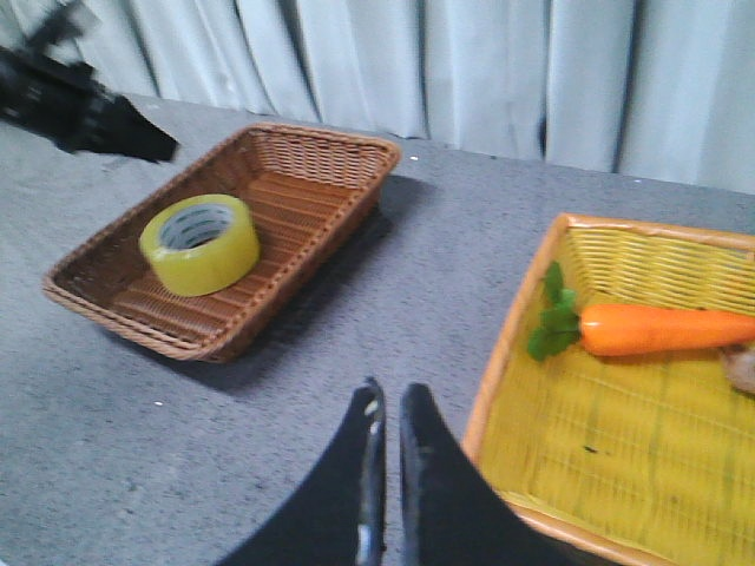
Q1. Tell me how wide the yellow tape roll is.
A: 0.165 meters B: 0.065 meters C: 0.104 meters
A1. C

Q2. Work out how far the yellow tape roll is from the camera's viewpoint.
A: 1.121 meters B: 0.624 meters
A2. B

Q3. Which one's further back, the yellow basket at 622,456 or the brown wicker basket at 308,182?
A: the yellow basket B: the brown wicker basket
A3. B

